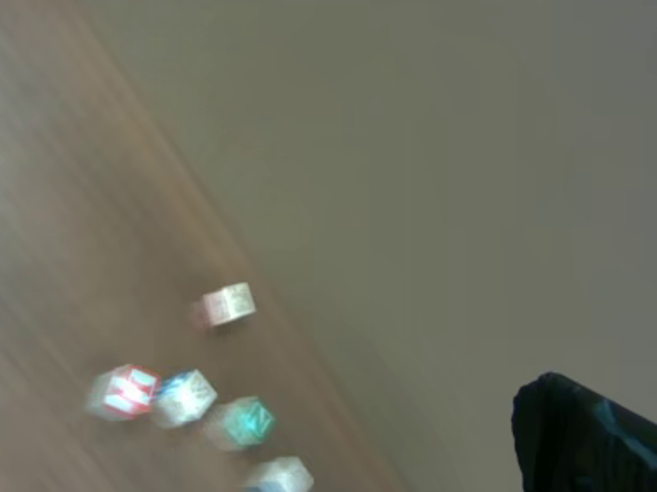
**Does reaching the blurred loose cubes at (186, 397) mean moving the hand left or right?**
left

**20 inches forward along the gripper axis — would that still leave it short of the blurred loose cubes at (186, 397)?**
Nope.

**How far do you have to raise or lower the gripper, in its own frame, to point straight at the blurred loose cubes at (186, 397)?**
Down 11.1 inches.

